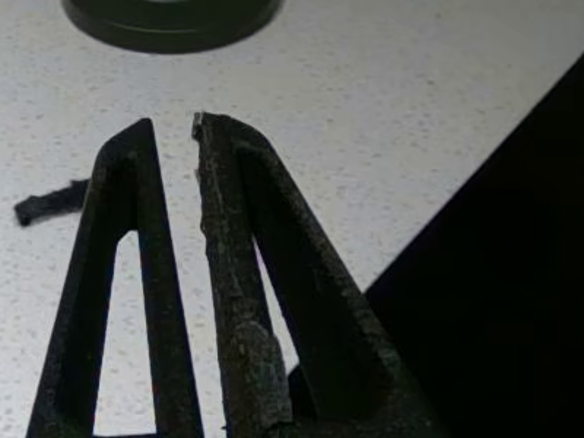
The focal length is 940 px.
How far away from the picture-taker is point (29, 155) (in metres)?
0.480

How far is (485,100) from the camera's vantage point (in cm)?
54.5

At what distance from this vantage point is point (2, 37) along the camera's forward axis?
0.555 metres

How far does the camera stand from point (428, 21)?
1.962ft

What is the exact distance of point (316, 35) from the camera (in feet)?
1.903

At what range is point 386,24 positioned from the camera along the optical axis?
593 millimetres

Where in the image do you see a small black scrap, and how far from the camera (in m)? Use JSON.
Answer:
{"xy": [48, 203], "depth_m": 0.450}

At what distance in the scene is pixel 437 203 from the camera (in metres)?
0.480

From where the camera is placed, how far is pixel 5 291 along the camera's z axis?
41.4 cm
